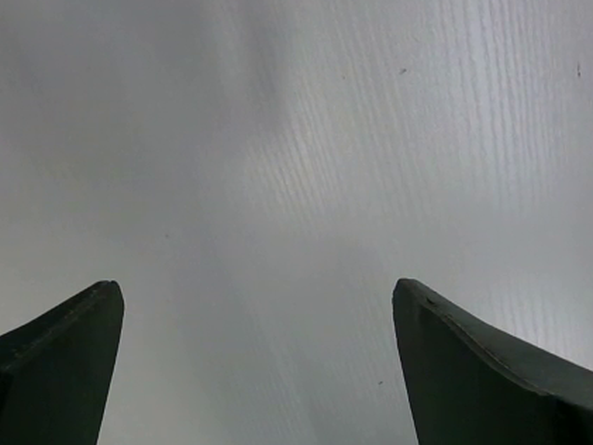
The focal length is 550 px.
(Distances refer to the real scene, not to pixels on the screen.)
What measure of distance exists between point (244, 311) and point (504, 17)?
190 mm

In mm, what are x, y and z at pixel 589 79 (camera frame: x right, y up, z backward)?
(140, 69, -274)

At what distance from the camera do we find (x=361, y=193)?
0.28 m

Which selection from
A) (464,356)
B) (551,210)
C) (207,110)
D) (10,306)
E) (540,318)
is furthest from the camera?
(540,318)

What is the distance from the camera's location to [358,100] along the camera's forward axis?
0.850ft

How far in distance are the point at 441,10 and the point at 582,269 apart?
16.8 centimetres

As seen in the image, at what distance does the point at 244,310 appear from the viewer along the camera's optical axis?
29.3cm

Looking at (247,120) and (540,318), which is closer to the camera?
(247,120)

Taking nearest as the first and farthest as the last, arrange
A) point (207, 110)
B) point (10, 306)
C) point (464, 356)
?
point (464, 356) < point (207, 110) < point (10, 306)

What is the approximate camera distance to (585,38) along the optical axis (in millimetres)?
265

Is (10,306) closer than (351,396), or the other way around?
(10,306)

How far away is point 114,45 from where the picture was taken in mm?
232

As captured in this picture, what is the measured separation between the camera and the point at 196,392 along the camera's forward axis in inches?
12.18

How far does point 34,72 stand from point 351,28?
5.53 inches

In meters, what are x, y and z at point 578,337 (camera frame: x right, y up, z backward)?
(0.166, -0.068, -0.337)

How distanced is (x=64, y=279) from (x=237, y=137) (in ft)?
0.37

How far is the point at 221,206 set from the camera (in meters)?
0.27

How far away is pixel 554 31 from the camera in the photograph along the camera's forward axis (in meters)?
0.26

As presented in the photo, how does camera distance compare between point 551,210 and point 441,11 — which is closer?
point 441,11

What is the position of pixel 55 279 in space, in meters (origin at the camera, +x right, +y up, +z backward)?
(-0.122, -0.029, -0.269)

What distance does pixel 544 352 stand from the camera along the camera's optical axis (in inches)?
3.72

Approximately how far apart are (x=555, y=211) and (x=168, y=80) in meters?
0.21

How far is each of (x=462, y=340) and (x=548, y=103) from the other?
8.35 inches
